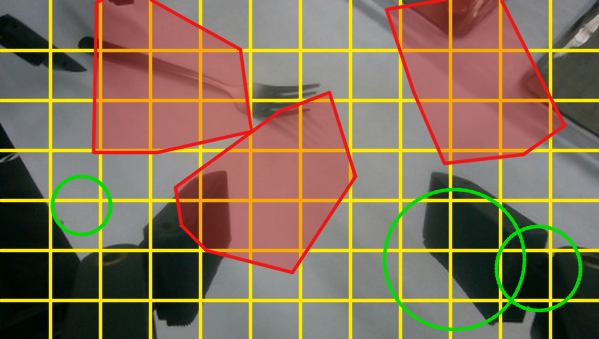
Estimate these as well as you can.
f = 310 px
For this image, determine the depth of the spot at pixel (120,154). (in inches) Roughly 7.8 inches
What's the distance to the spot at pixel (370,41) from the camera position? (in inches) Roughly 8.2 inches
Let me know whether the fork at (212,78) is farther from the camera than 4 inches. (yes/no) Yes
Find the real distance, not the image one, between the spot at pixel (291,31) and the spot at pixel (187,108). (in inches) Roughly 3.5 inches
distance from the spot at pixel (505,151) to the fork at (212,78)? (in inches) Roughly 7.4 inches
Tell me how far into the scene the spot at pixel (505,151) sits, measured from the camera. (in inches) Roughly 7.0 inches
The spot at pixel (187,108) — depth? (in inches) Roughly 8.0 inches
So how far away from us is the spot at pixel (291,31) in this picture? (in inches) Roughly 8.5 inches
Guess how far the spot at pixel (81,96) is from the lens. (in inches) Roughly 8.4 inches
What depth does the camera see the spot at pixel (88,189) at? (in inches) Roughly 7.6 inches
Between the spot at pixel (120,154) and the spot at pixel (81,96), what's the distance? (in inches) Roughly 2.3 inches
